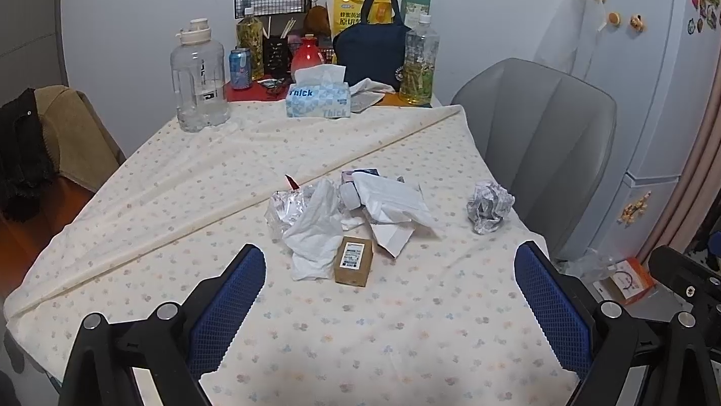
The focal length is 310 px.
When grasped by the same hand, would the brown box at pixel (x=353, y=258) stick out further from the fingers than the tissue box at pixel (x=313, y=100)?
no

If the arm's fingers were set just wide enough for the tissue box at pixel (x=313, y=100), would they be too narrow for the brown box at pixel (x=353, y=258)?
no

